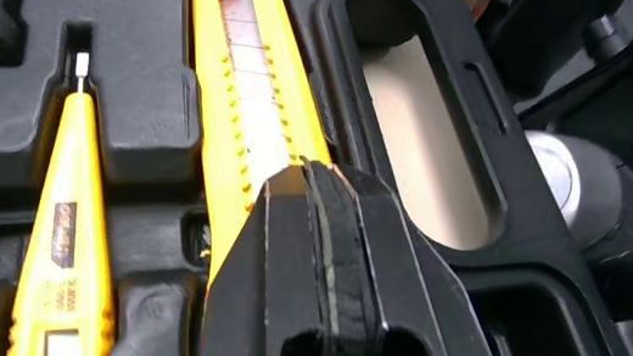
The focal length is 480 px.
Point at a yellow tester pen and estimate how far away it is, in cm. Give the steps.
Position in the image: (55, 310)
Edge pixels: (22, 270), (111, 277)
Size in pixels = √((111 - 22)² + (277 - 270)²) = 89 px
Physical size ≈ 1.6 cm
Distance from the camera = focal length × physical size / size in pixels = 480 × 1.6 / 89 = 8.6 cm
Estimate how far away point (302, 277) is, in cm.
6.2
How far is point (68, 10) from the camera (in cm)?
11.9
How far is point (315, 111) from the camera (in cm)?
11.6
